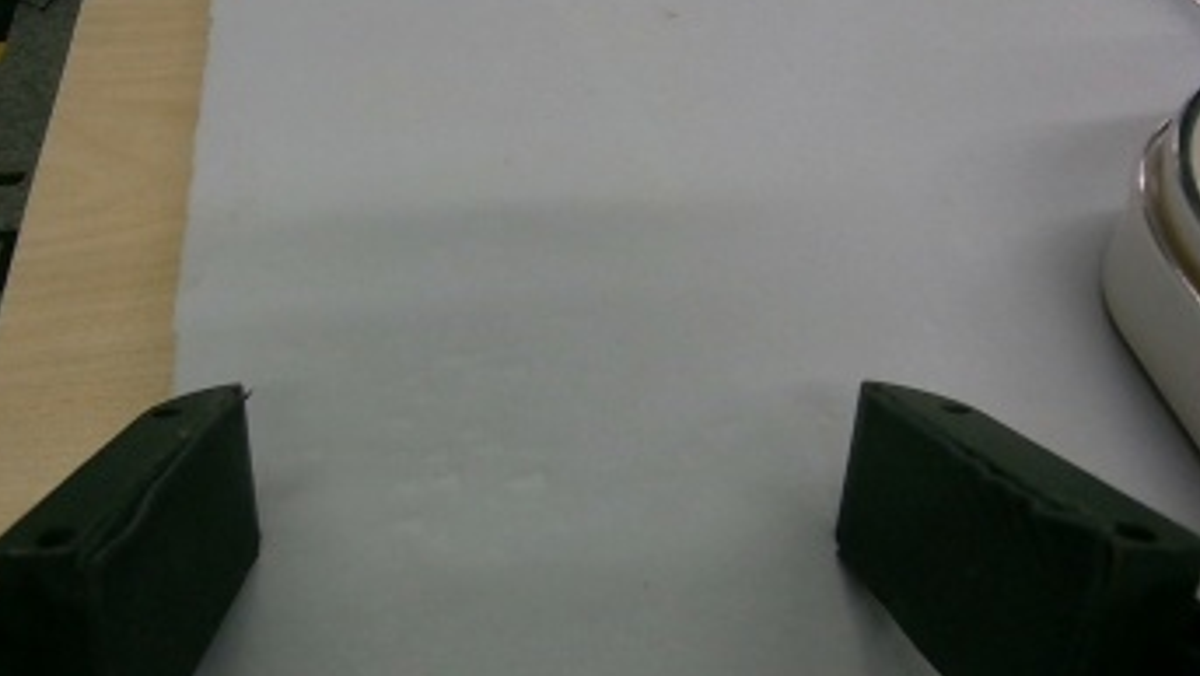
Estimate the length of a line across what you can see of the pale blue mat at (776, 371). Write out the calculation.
Actual size ≈ 14.5 cm
Opposite edges: (180, 371), (1135, 371)
Size in the image = 1135 − 180 = 955 px
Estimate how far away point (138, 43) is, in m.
0.180
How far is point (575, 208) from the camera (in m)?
0.131
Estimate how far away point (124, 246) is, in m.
0.150
